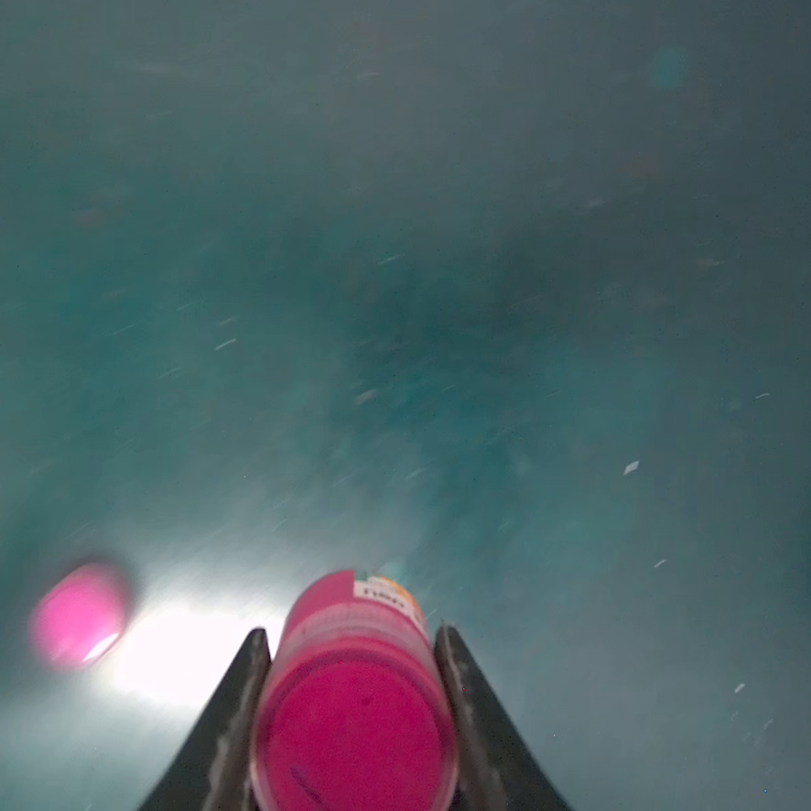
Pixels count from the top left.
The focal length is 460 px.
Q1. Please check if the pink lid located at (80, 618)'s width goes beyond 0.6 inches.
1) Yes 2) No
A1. 1

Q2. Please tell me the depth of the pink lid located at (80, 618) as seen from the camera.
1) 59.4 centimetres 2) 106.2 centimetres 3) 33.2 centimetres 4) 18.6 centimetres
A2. 4

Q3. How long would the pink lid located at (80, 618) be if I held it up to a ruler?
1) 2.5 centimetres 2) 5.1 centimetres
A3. 2

